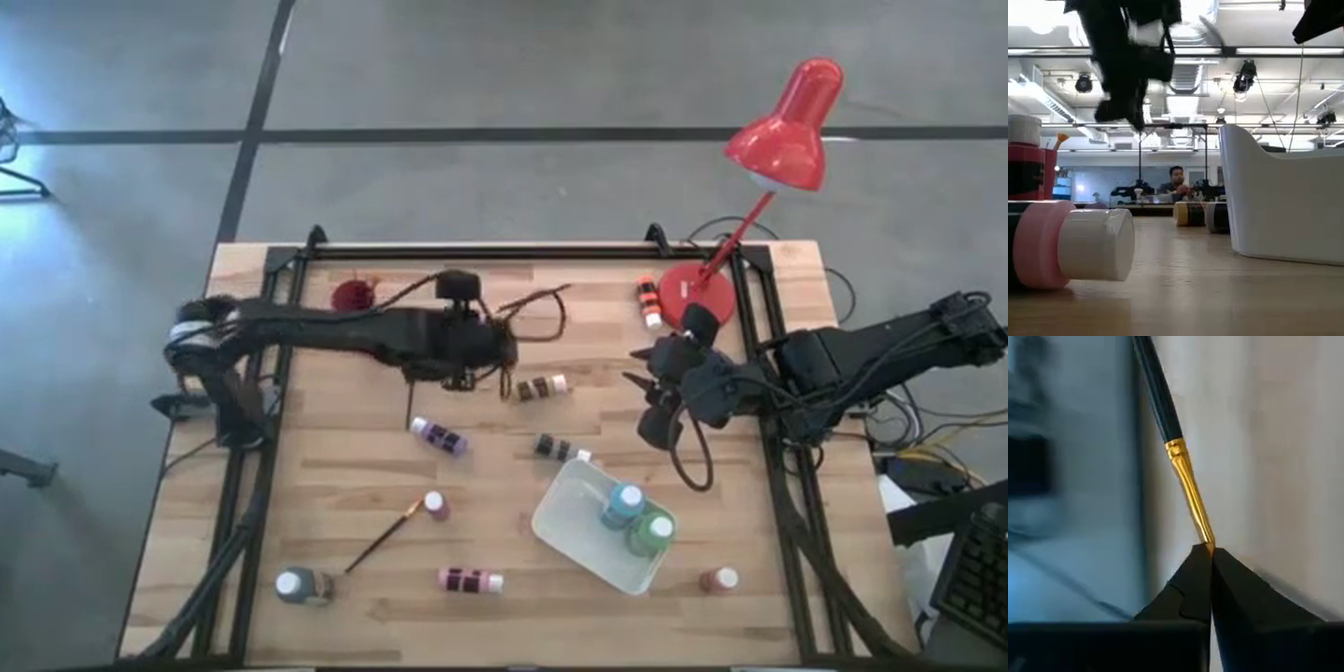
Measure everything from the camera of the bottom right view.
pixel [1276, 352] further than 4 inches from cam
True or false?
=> true
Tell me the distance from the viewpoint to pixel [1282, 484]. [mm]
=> 238
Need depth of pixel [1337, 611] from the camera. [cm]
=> 21.6
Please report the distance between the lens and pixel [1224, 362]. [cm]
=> 26.4
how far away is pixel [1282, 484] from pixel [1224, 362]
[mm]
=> 119
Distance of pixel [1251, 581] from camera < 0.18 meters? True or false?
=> true
